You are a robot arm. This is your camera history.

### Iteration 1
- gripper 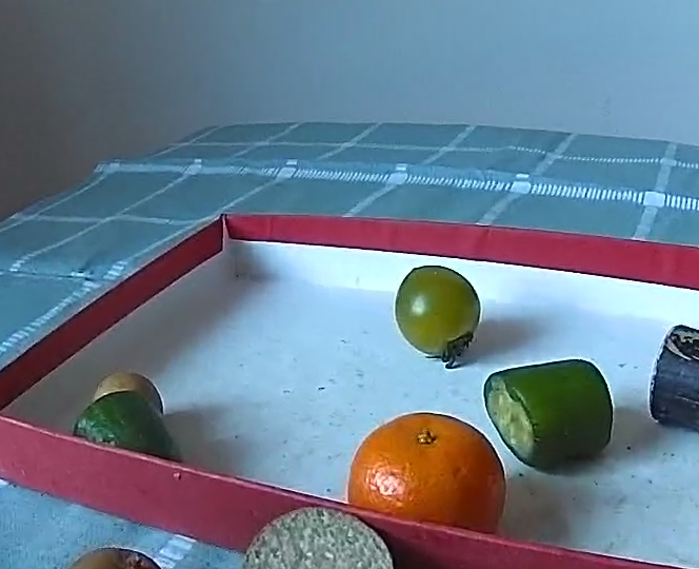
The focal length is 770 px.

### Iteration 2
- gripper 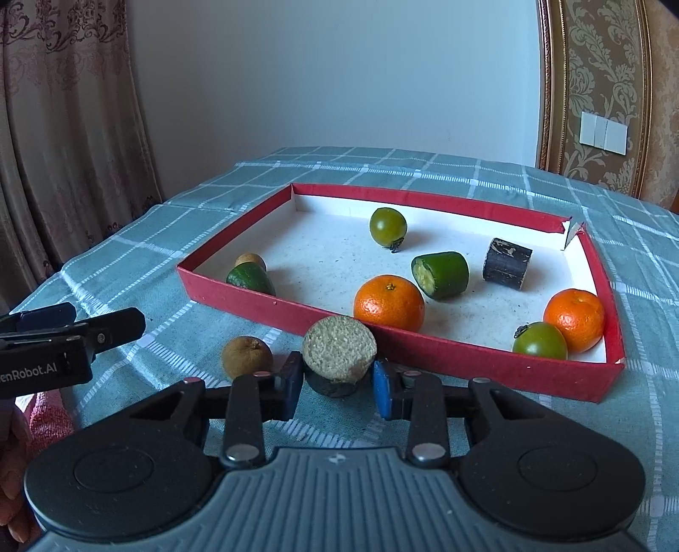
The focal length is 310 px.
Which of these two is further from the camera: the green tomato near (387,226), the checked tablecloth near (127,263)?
checked tablecloth

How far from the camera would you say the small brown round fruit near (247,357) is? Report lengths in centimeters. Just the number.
16.7

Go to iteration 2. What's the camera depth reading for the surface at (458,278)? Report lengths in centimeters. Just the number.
20.9

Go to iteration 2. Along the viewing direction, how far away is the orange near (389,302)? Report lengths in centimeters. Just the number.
17.6

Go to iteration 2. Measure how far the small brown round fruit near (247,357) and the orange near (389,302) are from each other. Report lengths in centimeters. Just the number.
8.5

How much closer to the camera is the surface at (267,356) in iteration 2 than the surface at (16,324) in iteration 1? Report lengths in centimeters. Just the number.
22.5

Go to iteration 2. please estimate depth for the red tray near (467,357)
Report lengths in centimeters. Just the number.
15.0

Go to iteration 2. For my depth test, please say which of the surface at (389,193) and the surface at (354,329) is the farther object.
surface at (389,193)

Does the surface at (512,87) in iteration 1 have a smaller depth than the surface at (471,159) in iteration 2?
no

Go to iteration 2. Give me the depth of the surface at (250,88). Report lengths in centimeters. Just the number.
78.3

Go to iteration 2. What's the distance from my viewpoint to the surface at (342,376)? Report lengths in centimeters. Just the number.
13.2

